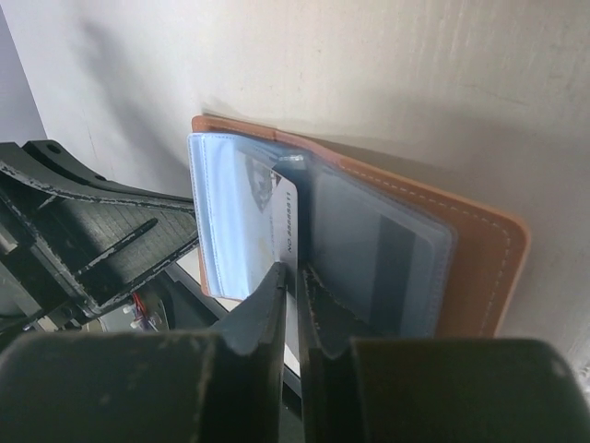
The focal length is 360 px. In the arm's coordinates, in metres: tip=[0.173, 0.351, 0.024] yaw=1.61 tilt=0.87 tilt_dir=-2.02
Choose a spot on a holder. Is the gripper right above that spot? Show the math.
Holder: pixel (478, 245)
Spot straight below the gripper: (320, 244)
Gap right in the image ≈ 0.065 m
Gap up in the image ≈ 0.033 m
Image right, in the arm's axes = (cos(yaw), sin(yaw)) = (cos(1.61), sin(1.61)) = (-0.039, 0.999)
Image up, in the arm's axes = (-sin(yaw), cos(yaw)) = (-0.999, -0.039)
Move = gap right × image right + gap up × image up = 0.065 × (-0.039, 0.999) + 0.033 × (-0.999, -0.039) = (-0.036, 0.064) m
Goal = tip + move = (0.173, 0.351) + (-0.036, 0.064) = (0.137, 0.415) m
Distance to move = √((-0.036)² + 0.064²) = 0.073 m
Lined up (within 0.02 m)? 0.073 ≥ 0.02, so no
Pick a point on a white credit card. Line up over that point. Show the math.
White credit card: pixel (289, 215)
Spot straight below the gripper: (320, 244)
Gap right in the image ≈ -0.002 m
Gap up in the image ≈ 0.020 m
Image right, in the arm's axes = (cos(yaw), sin(yaw)) = (cos(1.61), sin(1.61)) = (-0.039, 0.999)
Image up, in the arm's axes = (-sin(yaw), cos(yaw)) = (-0.999, -0.039)
Move = gap right × image right + gap up × image up = -0.002 × (-0.039, 0.999) + 0.020 × (-0.999, -0.039) = (-0.020, -0.003) m
Goal = tip + move = (0.173, 0.351) + (-0.020, -0.003) = (0.153, 0.348) m
Distance to move = √((-0.020)² + (-0.003)²) = 0.02022 m
Already lined up (within 0.02 m)? 0.02022 ≥ 0.02, so no
